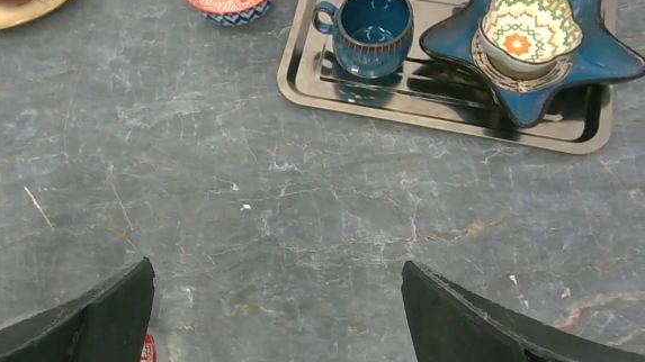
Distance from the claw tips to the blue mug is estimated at 42 centimeters.
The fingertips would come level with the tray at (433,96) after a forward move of 32 centimeters.
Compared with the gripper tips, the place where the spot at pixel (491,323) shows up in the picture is lower.
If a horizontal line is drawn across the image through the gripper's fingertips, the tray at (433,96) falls above it.
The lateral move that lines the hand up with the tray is 17 centimeters right.
